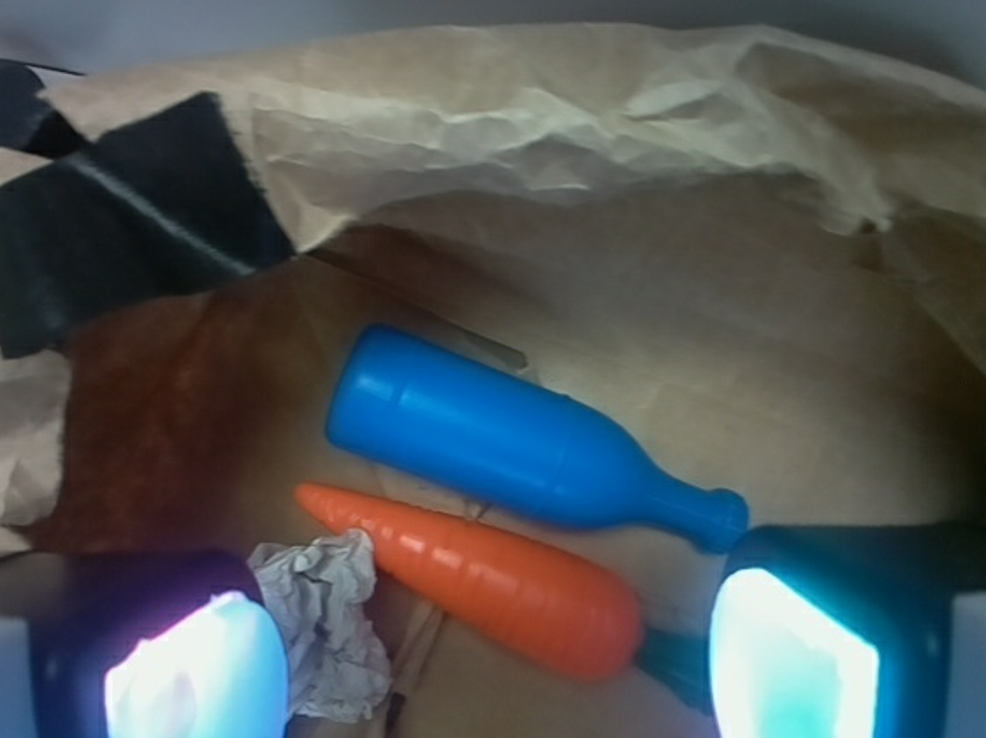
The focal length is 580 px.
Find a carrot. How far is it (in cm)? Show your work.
Position in the image: (493, 582)
Opposite edges: (297, 501), (641, 645)
Span in pixels = √((641 - 297)² + (645 - 501)²) = 373 px
True span ≈ 9.6 cm
Distance from the camera = focal length · true span / span in pixels = 580 · 9.6 / 373 = 14.9 cm
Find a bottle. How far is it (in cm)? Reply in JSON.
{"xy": [508, 438], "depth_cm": 14.0}
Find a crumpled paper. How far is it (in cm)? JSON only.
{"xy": [333, 617], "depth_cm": 13.2}
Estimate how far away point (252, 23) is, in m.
0.197
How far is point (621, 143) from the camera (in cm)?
7.1
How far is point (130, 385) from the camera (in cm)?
15.7
